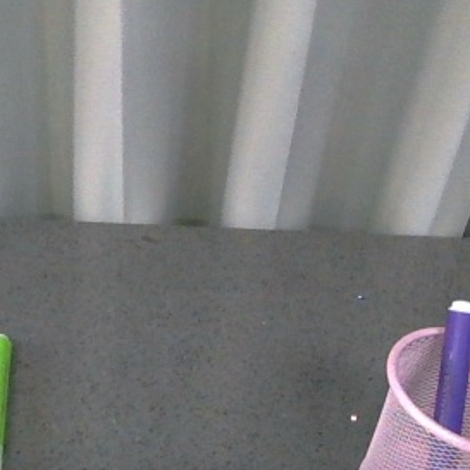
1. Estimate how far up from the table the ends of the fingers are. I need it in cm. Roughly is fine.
28 cm
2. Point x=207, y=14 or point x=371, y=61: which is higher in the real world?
point x=207, y=14
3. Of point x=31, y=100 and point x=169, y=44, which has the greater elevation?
point x=169, y=44
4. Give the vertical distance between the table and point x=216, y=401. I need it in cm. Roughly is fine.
0 cm
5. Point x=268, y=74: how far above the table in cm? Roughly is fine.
16 cm
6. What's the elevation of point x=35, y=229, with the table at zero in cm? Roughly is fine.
0 cm
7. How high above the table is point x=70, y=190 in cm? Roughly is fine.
2 cm
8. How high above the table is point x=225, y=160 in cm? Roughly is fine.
6 cm
